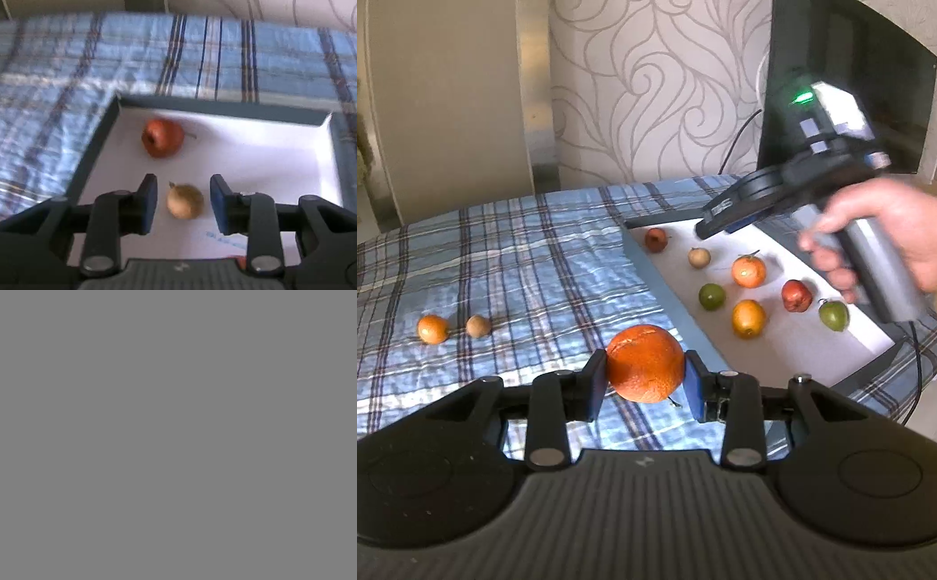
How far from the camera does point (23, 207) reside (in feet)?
0.692

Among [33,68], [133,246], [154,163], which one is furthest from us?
[33,68]

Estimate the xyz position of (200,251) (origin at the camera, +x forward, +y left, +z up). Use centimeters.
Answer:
(18.0, -1.4, -7.1)

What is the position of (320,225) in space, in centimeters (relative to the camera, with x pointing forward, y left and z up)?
(6.9, -3.8, -2.3)

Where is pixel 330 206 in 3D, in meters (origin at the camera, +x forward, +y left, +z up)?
(0.080, -0.048, -0.021)

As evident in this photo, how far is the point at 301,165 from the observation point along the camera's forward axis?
0.206 meters

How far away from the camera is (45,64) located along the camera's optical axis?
33.1cm

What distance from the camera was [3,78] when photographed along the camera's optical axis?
324mm

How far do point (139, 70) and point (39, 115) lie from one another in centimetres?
12.3

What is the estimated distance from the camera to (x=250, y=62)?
0.304 metres

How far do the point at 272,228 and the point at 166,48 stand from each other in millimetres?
292

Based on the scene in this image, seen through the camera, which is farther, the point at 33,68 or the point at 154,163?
the point at 33,68

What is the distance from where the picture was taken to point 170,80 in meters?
0.296

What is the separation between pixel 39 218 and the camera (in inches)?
3.04

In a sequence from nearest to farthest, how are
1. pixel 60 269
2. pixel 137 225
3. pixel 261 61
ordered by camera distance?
pixel 60 269, pixel 137 225, pixel 261 61

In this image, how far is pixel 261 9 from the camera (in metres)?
0.452

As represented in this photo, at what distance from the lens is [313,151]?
0.207 metres

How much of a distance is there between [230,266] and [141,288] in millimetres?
20

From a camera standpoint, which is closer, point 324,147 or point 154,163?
point 324,147

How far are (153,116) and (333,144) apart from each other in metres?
0.142

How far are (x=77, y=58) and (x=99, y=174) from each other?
194 mm

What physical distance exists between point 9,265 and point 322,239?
0.074 metres

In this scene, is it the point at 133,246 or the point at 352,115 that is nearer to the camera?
the point at 133,246
